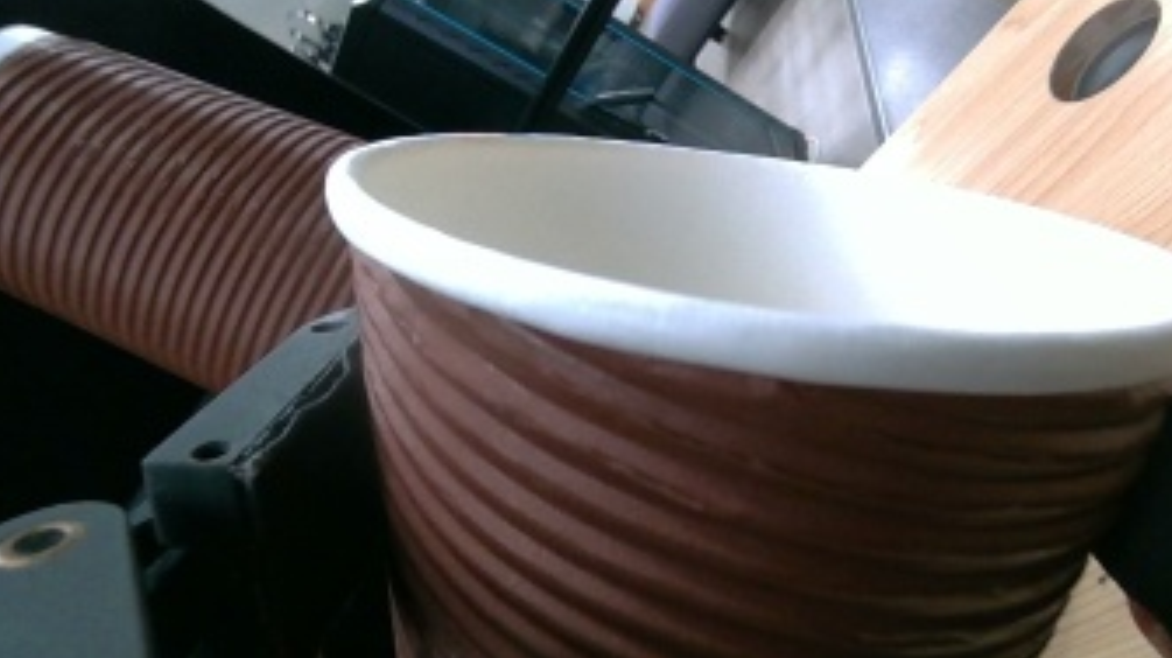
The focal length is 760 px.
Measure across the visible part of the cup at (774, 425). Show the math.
True span ~ 6.6 cm
Edges: (376, 425), (1159, 425)
Apparent span = 1159 - 376 = 783 px
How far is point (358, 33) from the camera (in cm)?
147.0
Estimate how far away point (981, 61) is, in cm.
39.4
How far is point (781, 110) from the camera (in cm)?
252.1
